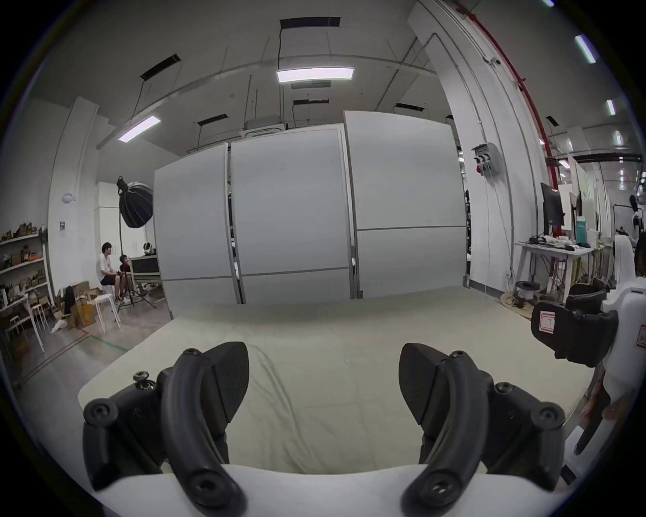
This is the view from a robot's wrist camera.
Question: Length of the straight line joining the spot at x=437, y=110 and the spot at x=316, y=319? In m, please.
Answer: Around 8.41 m

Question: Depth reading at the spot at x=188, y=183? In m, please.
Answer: Around 1.44 m

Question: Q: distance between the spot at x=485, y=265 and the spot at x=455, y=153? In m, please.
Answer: Around 1.46 m

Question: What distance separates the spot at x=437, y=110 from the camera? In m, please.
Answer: Around 4.93 m

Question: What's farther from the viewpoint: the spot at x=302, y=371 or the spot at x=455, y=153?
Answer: The spot at x=455, y=153

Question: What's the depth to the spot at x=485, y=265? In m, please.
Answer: Around 1.90 m

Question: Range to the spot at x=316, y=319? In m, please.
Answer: Around 0.97 m

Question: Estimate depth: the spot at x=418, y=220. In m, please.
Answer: Around 1.54 m

